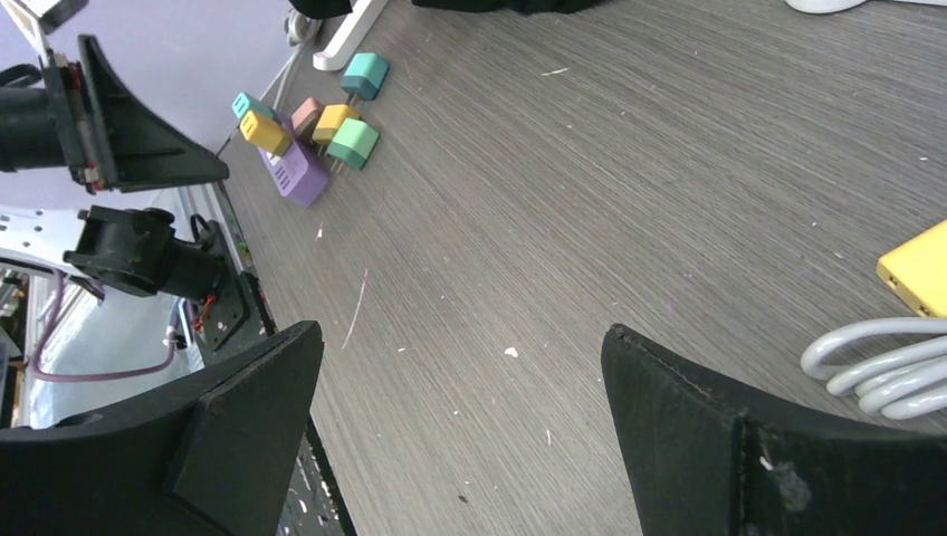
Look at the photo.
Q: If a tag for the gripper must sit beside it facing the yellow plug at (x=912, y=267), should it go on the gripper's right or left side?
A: Right
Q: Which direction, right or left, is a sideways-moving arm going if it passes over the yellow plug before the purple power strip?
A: Left
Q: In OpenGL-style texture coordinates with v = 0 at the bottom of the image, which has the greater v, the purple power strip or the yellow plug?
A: The purple power strip
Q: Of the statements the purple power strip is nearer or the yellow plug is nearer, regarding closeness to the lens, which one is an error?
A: The purple power strip is nearer
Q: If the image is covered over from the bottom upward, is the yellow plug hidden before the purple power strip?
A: Yes
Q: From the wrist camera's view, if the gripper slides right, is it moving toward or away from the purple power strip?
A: Away from
